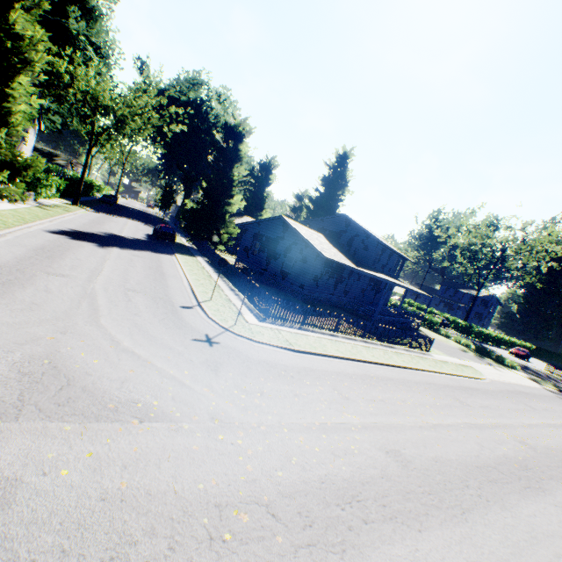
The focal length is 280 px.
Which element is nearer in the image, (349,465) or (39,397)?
(39,397)

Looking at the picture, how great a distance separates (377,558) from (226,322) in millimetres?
9097

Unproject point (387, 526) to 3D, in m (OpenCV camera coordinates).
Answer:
(1.94, 4.46, 5.11)

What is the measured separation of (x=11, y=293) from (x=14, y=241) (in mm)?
6769

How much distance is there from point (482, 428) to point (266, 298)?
11092 millimetres

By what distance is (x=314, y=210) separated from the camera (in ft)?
181

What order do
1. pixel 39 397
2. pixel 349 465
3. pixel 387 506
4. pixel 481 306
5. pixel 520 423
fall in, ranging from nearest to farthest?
pixel 39 397 → pixel 387 506 → pixel 349 465 → pixel 520 423 → pixel 481 306

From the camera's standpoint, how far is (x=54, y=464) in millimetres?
4086

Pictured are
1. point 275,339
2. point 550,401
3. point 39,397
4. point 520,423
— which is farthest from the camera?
point 550,401

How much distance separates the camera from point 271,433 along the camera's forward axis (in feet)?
21.1

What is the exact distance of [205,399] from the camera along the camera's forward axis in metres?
6.74

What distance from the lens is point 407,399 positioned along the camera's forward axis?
11.3 m

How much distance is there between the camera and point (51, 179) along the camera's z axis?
29.8 m

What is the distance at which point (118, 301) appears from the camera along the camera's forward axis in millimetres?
10531

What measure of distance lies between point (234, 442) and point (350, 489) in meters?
2.53

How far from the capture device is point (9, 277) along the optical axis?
927 centimetres

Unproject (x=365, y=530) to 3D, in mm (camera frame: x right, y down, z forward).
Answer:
(1465, 4320, 4859)

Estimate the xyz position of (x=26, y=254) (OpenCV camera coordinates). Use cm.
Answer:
(-1086, -114, 1200)

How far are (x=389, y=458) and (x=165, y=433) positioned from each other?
546 centimetres

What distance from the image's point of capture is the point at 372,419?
8750 millimetres

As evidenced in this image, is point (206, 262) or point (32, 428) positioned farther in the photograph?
point (206, 262)

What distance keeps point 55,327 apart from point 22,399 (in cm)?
296

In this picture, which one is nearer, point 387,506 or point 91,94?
point 387,506
